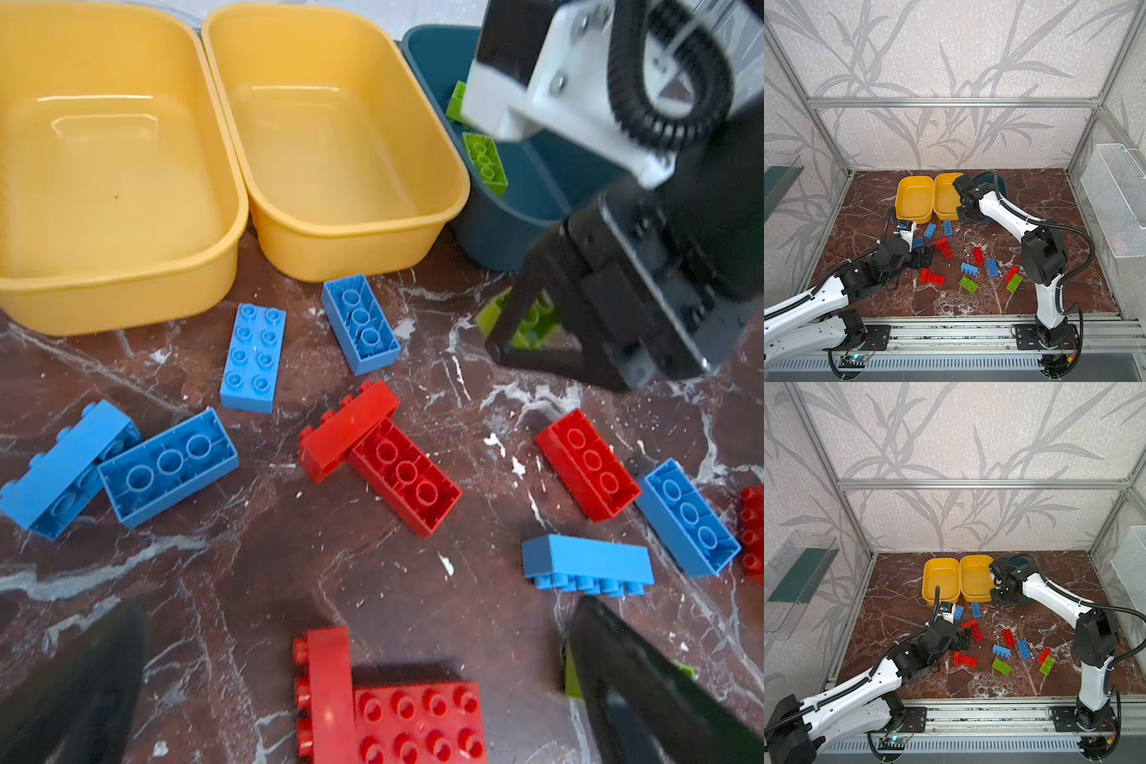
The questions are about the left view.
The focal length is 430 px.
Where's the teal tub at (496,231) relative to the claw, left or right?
Right

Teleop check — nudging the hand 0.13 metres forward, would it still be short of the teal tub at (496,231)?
Yes

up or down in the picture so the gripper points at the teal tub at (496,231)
Up

